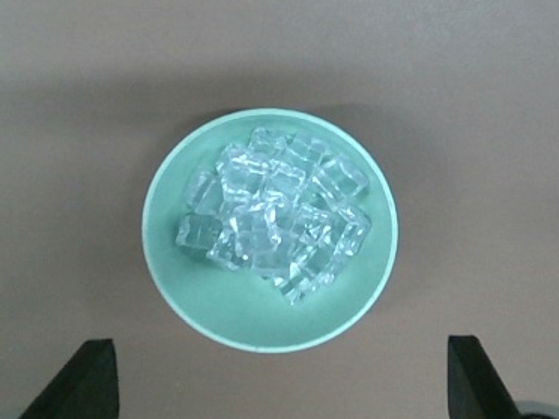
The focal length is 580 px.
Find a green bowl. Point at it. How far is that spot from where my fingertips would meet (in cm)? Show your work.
Where the fingertips would meet: at (282, 350), depth ≈ 16.4 cm
Green bowl: at (235, 308), depth ≈ 33.5 cm
Forward = object depth - fingertip depth = 33.5 - 16.4 = 17.1 cm
Right of the fingertips ≈ -3.8 cm
Down from the fingertips ≈ 3.8 cm
Distance = √(forward² + right² + down²) = √(17.1² + (-3.8)² + 3.8²) = 17.9 cm
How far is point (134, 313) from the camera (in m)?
0.369
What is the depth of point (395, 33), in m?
0.340
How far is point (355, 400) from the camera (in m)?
0.381
